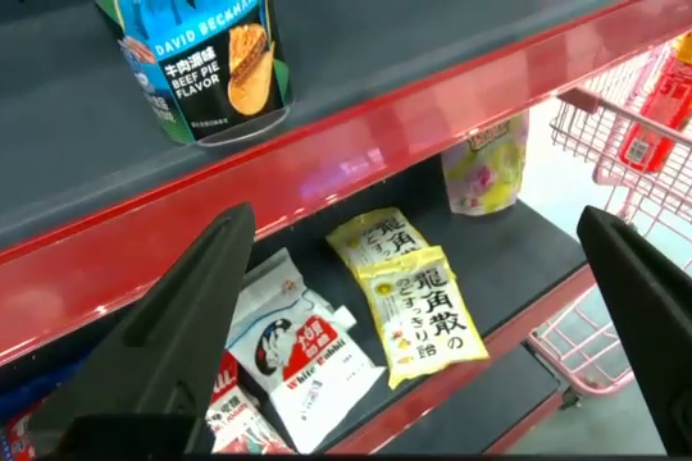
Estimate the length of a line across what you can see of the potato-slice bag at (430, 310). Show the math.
Actual size ≈ 12.4 cm
Endpoints: (377, 328), (461, 300)
Size in pixels = √((461 − 377)² + (328 − 300)²) = 89 px
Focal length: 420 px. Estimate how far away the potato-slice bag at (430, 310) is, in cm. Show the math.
Distance = focal length × actual size ÷ size in pixels = 420 × 12.4 ÷ 89 = 58.5 cm
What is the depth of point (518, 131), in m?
0.710
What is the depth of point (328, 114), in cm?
21.2
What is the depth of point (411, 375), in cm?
53.3
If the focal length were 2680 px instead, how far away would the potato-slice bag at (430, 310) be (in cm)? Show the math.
Distance = focal length × actual size ÷ size in pixels = 2680 × 12.4 ÷ 89 = 373.4 cm
